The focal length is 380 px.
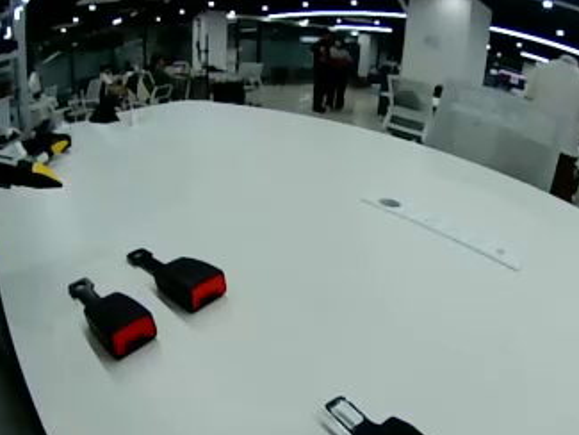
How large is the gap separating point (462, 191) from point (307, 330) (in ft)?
1.484

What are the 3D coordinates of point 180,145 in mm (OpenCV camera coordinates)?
(-191, -136, 653)

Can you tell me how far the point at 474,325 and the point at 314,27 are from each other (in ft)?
19.137

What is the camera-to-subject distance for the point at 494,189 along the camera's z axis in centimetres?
65.8

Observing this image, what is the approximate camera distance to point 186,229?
0.413m

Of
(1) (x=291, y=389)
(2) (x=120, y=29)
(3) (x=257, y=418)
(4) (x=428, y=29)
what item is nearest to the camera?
(3) (x=257, y=418)

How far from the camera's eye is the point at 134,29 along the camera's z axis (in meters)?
4.595

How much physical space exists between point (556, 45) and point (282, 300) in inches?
237.51

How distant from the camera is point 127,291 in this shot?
31.7 cm

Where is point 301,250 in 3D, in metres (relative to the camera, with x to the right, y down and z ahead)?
(0.013, 0.035, 0.397)

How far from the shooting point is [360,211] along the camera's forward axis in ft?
1.613

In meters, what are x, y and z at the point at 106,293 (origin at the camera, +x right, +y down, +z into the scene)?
(-0.169, 0.063, 0.312)

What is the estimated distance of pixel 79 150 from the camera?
24.86 inches

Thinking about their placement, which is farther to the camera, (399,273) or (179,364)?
(399,273)

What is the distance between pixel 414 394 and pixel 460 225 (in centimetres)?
31.6

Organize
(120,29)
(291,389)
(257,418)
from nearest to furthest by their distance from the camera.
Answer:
(257,418) → (291,389) → (120,29)

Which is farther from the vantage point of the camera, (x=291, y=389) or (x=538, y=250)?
(x=538, y=250)

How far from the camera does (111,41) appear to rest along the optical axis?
450.3cm

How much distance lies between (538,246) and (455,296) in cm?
25.5

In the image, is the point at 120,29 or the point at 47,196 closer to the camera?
the point at 47,196

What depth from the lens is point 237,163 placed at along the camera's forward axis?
592mm

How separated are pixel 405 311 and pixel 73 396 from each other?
29.2 cm

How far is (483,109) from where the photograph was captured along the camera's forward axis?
3.340 feet
